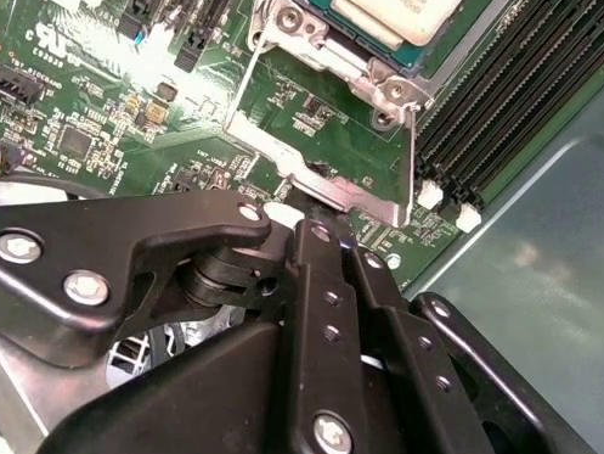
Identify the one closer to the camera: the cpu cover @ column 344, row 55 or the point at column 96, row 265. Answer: point at column 96, row 265
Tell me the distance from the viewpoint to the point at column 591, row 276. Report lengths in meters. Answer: 0.156
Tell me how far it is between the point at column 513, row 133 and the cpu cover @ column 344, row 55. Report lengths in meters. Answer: 0.075
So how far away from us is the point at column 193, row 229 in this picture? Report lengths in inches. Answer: 3.9
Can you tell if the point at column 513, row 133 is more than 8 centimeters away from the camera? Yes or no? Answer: Yes
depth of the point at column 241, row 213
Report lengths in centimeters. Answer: 11.7
